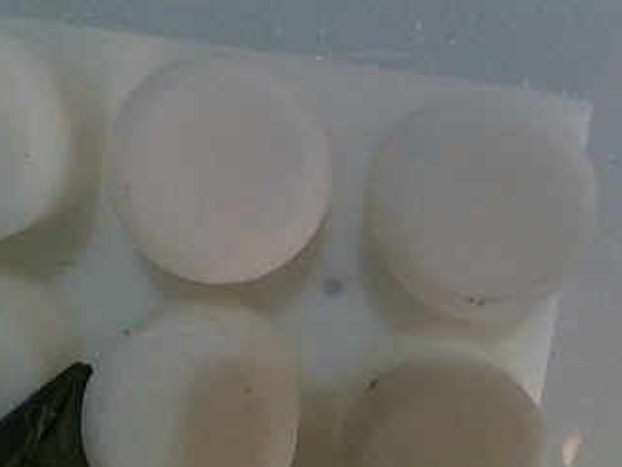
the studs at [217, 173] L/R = left
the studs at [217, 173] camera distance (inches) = 3
